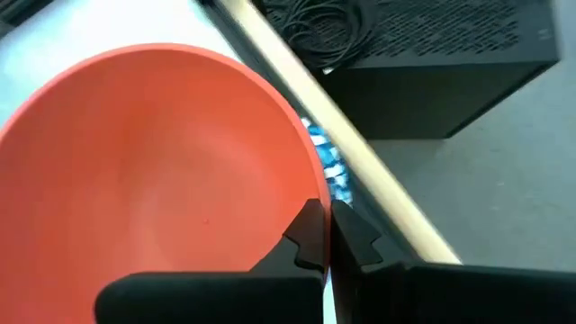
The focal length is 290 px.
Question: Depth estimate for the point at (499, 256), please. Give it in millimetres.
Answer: Around 978 millimetres.

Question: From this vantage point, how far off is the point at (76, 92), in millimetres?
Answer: Close to 123 millimetres.

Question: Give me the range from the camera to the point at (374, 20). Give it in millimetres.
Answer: It's 573 millimetres away.

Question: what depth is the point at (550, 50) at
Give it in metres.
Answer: Close to 0.519 metres.

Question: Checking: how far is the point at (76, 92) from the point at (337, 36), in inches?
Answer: They're about 21.1 inches apart.

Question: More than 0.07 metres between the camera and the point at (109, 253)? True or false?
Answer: True

